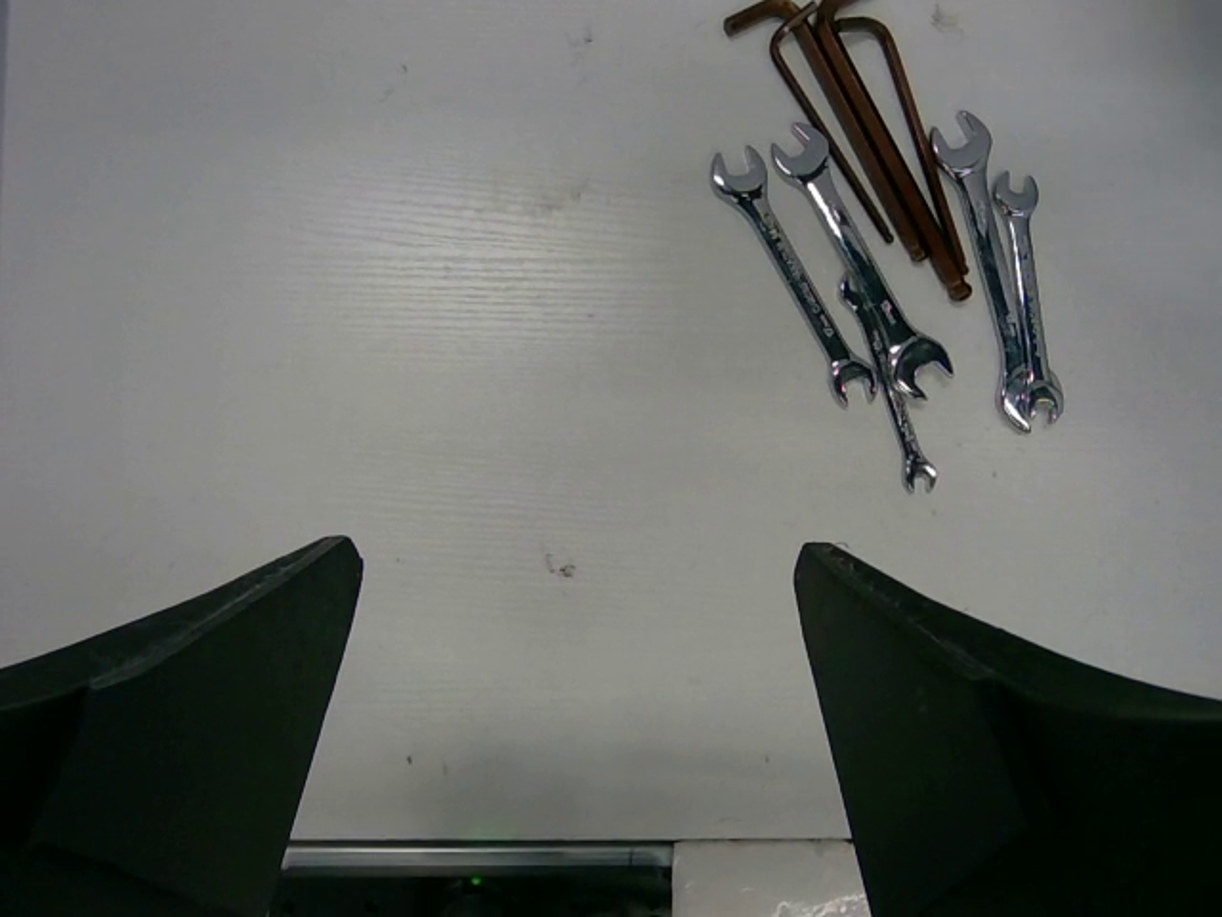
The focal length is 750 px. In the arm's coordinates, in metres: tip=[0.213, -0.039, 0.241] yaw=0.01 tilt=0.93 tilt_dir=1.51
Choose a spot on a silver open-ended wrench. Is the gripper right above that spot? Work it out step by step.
Silver open-ended wrench: pixel (909, 352)
Spot straight below the gripper: (550, 525)
Offset right in the picture ≈ 0.185 m
Offset up in the picture ≈ 0.090 m
Picture right, in the arm's axes = (cos(yaw), sin(yaw)) = (cos(0.01), sin(0.01)) = (1.000, 0.010)
Picture up, in the arm's axes = (-sin(yaw), cos(yaw)) = (-0.010, 1.000)
Move = offset right * picture right + offset up * picture up = 0.185 * (1.000, 0.010) + 0.090 * (-0.010, 1.000) = (0.184, 0.092) m
Target = tip + move = (0.213, -0.039) + (0.184, 0.092) = (0.397, 0.053) m
Distance to move = sqrt(0.184^2 + 0.092^2) = 0.206 m
Lined up (within 0.02 m)? 0.206 >= 0.02, so no
